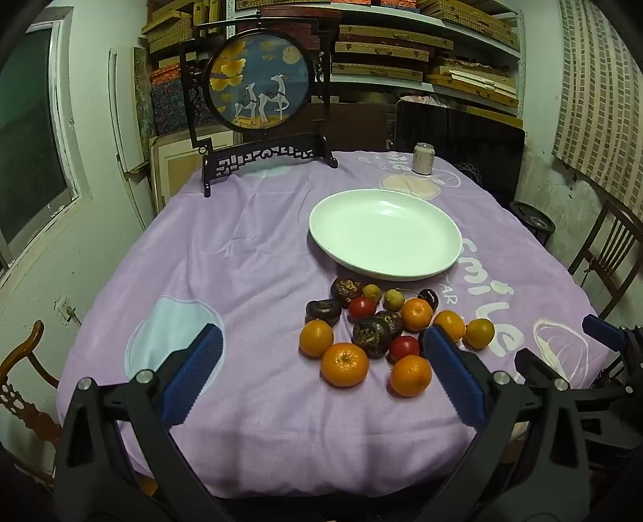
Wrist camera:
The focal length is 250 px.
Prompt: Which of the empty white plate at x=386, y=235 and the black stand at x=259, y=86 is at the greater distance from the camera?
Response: the black stand

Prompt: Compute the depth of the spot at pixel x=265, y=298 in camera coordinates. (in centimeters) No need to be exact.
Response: 31 centimeters

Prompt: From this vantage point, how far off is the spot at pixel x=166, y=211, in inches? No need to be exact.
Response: 20 inches

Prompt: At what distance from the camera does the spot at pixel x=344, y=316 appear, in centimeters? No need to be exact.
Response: 29 centimeters

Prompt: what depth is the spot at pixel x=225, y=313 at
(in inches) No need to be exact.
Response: 11 inches

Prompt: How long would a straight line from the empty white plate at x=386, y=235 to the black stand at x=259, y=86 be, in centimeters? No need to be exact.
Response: 50 centimeters

